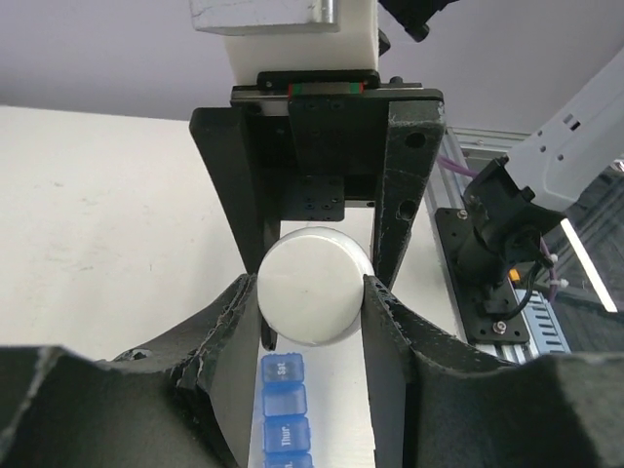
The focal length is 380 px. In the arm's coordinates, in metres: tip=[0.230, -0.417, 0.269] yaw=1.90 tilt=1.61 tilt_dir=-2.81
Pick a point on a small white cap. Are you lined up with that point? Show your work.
Small white cap: pixel (310, 275)
Where the gripper would land if lowered straight down: (312, 284)
Offset right in the image ≈ -0.002 m
Offset up in the image ≈ -0.005 m (as if seen from straight overhead; perspective puts the point's pixel above the landing spot)
Image right, in the arm's axes = (cos(yaw), sin(yaw)) = (cos(1.90), sin(1.90)) = (-0.323, 0.946)
Image up, in the arm's axes = (-sin(yaw), cos(yaw)) = (-0.946, -0.323)
Move = offset right × image right + offset up × image up = -0.002 × (-0.323, 0.946) + (-0.005) × (-0.946, -0.323) = (0.005, 0.000) m
Goal = tip + move = (0.230, -0.417) + (0.005, 0.000) = (0.235, -0.417) m
Length of the move = √(0.005² + 0.000²) = 0.005 m
Lined up (within 0.02 m)? 0.005 < 0.02, so yes
